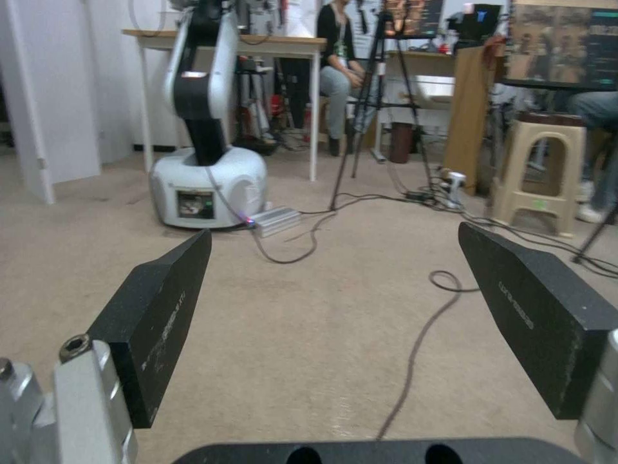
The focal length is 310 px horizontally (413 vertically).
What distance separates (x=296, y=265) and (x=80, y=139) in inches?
63.58

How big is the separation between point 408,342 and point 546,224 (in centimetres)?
129.2

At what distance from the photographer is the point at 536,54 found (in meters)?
1.574

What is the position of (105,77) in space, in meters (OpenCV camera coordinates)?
(-1.456, -0.826, 2.201)

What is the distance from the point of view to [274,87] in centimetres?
322.4

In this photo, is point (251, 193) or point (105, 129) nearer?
point (251, 193)

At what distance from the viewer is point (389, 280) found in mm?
1126

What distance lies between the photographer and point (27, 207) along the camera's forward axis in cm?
155.1

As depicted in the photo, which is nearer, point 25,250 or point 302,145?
point 25,250

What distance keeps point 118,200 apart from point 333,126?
5.347 feet

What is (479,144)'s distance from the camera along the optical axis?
195.4 cm

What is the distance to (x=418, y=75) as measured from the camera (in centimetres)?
271.2

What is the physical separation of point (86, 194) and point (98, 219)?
0.381 metres

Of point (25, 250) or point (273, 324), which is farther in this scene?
point (25, 250)

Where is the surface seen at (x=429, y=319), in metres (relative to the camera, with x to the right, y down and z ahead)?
(0.367, 0.201, 0.954)

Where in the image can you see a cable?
(412, 361)

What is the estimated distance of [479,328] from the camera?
3.036 feet

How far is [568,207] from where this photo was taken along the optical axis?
1523 mm
